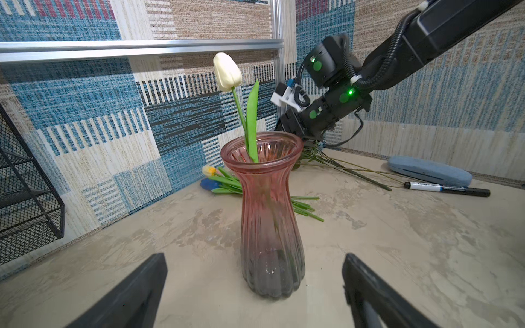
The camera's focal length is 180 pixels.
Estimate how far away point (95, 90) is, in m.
0.439
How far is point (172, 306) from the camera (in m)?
0.285
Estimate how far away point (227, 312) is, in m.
0.268
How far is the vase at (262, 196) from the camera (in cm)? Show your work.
Actual size ≈ 22.0 cm
Opposite edges: (261, 132), (264, 295)
Size in pixels = √((264 − 261)² + (295 − 132)²) = 163 px
Depth = focal length × actual size ÷ size in pixels = 180 × 22.0 ÷ 163 = 24.3 cm
